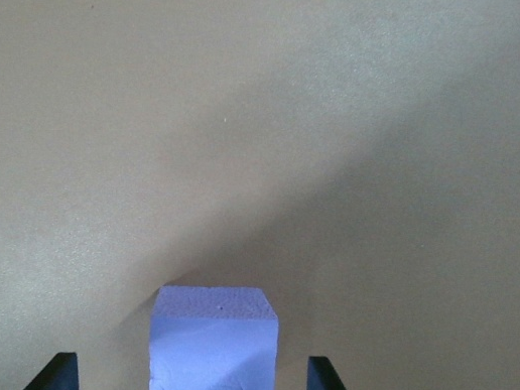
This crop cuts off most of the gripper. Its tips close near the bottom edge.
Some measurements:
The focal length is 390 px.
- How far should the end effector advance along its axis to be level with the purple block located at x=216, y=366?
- About 17 millimetres along the axis.
